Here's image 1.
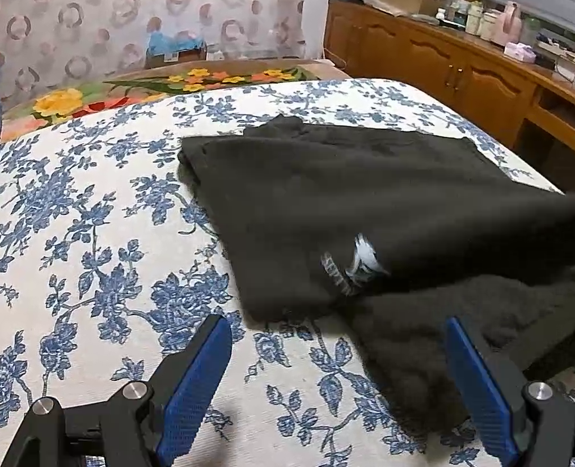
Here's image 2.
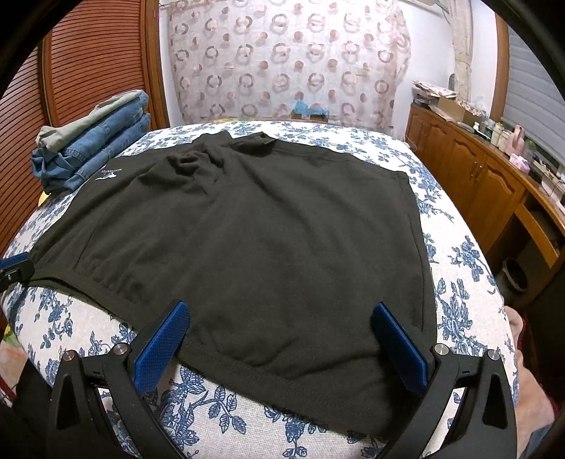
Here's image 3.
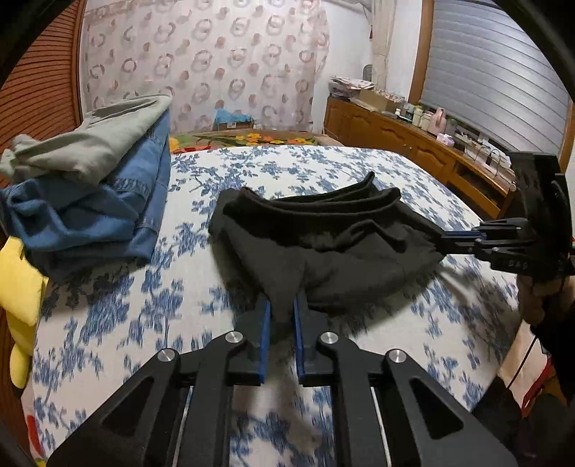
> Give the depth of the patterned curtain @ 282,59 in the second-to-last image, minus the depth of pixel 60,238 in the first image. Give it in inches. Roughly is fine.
50 in.
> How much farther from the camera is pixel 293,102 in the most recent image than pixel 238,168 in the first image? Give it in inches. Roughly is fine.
60 in.
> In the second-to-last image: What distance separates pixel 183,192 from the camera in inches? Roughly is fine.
9 in.
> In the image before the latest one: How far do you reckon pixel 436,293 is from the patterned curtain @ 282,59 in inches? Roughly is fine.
84 in.
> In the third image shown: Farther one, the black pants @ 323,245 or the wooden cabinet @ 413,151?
The wooden cabinet.
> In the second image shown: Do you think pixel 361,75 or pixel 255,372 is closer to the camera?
Pixel 255,372.
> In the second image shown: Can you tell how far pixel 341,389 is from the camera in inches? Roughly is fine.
4 in.
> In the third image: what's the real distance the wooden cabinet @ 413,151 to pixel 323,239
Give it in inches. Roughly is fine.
58 in.
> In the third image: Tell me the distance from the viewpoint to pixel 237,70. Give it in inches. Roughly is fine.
56 in.
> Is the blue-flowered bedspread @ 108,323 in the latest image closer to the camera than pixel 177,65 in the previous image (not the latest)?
Yes.
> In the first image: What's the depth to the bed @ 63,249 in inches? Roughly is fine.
7 in.
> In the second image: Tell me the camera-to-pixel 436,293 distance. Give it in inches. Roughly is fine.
6 in.
